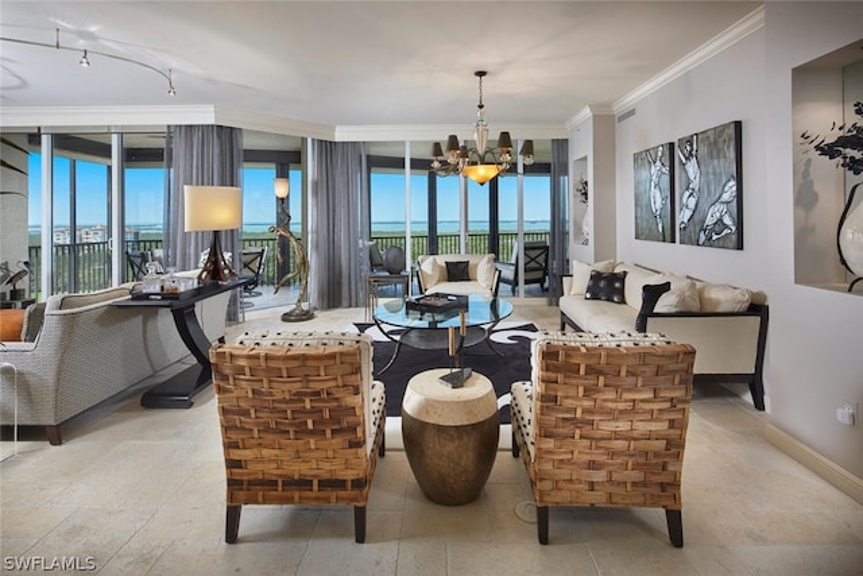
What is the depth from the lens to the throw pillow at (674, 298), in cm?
366.2
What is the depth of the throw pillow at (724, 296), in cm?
361.7
